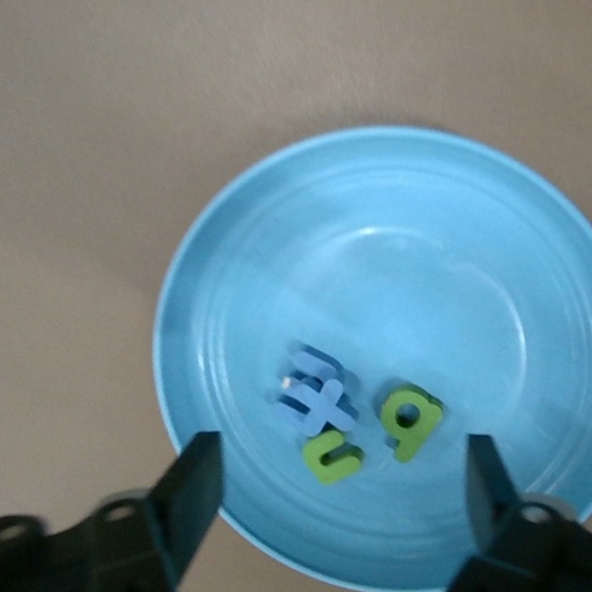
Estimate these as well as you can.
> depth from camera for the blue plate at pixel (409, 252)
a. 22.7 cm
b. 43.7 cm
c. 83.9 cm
a.
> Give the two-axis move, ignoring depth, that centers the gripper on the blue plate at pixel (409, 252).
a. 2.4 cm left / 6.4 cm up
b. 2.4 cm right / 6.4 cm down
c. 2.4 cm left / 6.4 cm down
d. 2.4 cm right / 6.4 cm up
d.
